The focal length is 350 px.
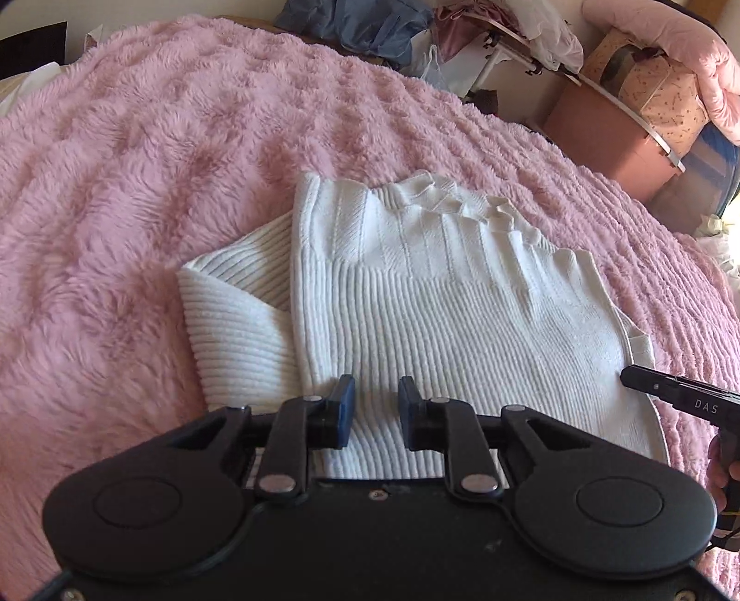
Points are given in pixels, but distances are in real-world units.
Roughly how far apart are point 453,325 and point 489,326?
0.030 metres

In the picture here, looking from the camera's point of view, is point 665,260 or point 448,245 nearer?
point 448,245

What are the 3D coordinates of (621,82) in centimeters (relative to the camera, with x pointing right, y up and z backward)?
(96.3, 88.0, -92.3)

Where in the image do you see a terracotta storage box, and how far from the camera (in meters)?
(601, 129), 1.098 meters

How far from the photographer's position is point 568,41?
0.820 meters

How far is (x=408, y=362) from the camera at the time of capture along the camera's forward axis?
0.182m

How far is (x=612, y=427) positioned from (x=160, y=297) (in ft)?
0.998

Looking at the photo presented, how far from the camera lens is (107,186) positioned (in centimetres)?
16.7

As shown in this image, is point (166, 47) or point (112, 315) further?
point (166, 47)

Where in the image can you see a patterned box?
(656,93)

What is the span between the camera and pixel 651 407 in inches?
9.13

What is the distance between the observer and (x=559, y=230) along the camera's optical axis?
1.255 feet

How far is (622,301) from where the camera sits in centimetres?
36.1

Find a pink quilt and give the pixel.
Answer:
(684, 41)

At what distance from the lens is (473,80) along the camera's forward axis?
1229mm

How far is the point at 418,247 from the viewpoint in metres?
0.257

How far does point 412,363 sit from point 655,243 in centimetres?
91.3

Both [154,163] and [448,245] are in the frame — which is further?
[448,245]

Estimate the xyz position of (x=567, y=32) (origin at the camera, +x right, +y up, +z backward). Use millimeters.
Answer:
(657, 951, -803)

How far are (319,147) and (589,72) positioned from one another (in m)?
1.521
